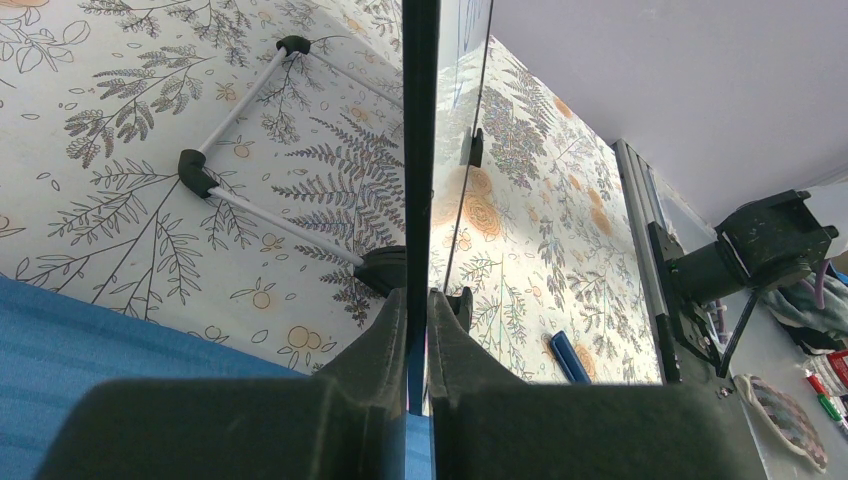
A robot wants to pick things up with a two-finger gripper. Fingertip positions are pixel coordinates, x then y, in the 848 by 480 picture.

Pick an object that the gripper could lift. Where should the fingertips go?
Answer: [[544, 318], [585, 394]]

